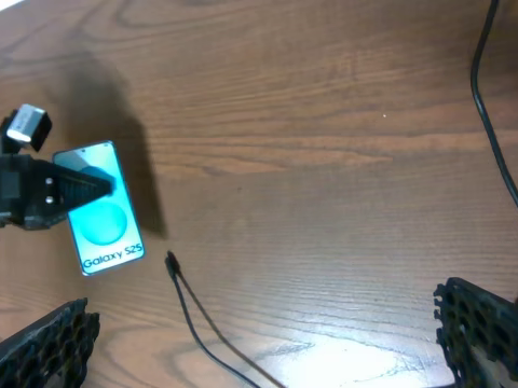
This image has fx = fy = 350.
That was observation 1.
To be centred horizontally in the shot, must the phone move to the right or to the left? Right.
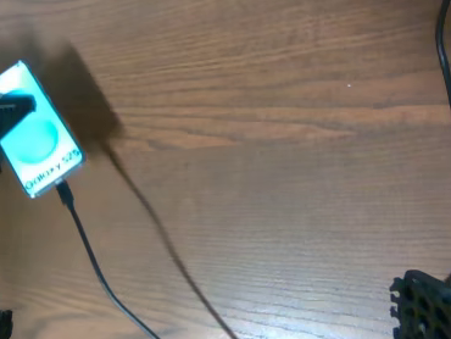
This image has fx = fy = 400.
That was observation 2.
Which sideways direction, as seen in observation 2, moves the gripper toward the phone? Left.
